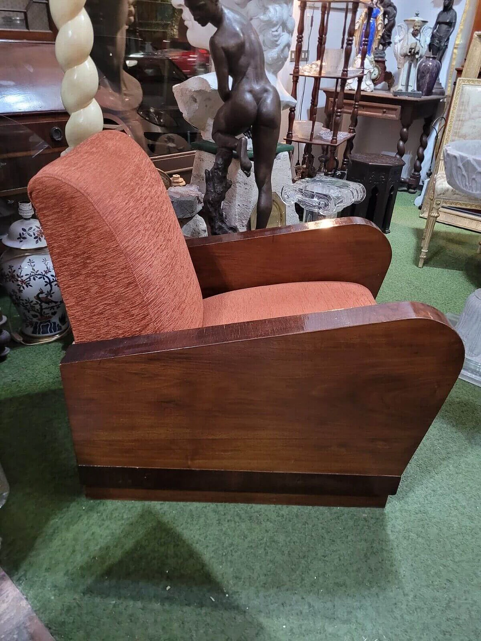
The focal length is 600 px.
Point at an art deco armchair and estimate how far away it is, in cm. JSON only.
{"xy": [231, 346], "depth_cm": 112.6}
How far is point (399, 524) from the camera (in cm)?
131.4
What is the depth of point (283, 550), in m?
1.261
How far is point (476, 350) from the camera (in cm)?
168.1
